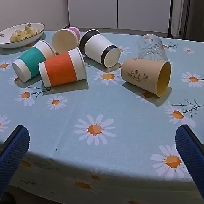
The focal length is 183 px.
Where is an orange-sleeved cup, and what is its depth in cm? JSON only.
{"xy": [62, 70], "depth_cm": 35.8}
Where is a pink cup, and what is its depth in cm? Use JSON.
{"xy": [66, 39], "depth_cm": 48.9}
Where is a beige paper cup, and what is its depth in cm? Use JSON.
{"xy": [146, 75], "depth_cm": 32.9}
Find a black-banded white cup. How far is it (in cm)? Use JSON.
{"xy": [100, 48], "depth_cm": 42.6}
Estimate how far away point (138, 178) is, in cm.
21.5
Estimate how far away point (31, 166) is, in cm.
27.2
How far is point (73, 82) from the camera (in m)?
0.400
